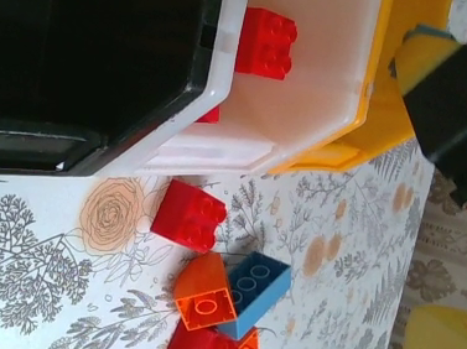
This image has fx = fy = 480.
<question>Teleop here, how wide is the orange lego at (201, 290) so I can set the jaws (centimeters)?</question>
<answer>Approx. 3.2 cm</answer>
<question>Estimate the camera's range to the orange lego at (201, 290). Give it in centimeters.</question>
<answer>Approx. 28.1 cm</answer>
